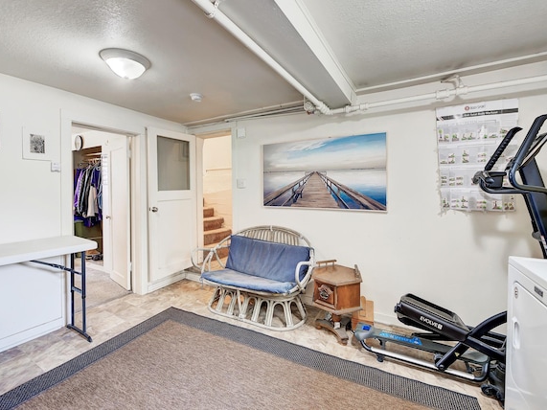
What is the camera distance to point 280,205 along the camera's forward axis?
3139 millimetres

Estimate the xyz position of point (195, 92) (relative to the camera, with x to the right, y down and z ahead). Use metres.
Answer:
(-0.76, -1.10, 2.58)

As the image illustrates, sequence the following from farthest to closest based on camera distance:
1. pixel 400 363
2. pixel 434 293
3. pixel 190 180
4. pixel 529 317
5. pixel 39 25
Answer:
pixel 190 180 > pixel 434 293 > pixel 400 363 > pixel 39 25 > pixel 529 317

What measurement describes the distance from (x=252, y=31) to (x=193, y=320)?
2515mm

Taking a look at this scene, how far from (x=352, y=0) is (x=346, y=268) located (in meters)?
2.10

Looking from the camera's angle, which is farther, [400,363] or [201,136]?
[201,136]

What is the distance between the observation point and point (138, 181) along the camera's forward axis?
327 cm

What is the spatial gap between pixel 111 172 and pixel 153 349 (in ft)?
8.19

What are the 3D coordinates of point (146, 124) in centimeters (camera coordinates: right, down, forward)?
(-162, -103, 334)

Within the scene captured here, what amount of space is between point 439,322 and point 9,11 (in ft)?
10.5

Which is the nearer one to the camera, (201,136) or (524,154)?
(524,154)

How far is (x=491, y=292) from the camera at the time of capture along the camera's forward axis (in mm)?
2191

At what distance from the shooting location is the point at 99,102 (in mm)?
2830

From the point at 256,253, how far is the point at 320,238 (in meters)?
0.74

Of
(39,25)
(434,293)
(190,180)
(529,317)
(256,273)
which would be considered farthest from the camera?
(190,180)

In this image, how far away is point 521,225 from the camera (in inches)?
81.7

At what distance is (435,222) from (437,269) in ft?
1.38

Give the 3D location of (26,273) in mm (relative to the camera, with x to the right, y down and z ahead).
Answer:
(-2145, 594, 2272)

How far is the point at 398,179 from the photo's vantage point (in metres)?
2.49

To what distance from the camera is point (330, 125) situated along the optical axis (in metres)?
2.81

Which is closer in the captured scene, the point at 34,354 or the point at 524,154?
the point at 524,154

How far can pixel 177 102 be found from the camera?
114 inches

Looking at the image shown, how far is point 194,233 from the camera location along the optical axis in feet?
12.8
